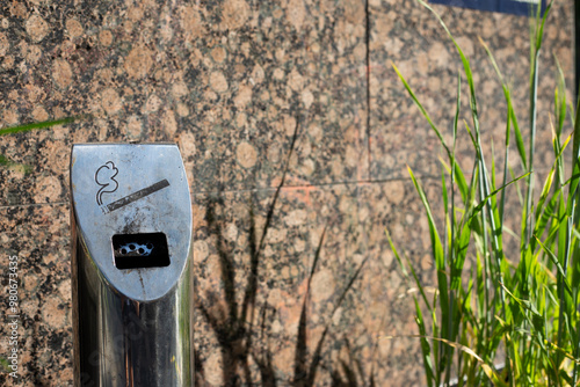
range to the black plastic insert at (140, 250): 54.4 centimeters
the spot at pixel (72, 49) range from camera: 70.7 centimeters
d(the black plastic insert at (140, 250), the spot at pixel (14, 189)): 19.7 centimeters
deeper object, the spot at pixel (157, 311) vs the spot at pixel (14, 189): the spot at pixel (14, 189)
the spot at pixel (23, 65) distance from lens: 68.8 centimeters
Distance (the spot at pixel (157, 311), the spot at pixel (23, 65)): 26.9 centimeters
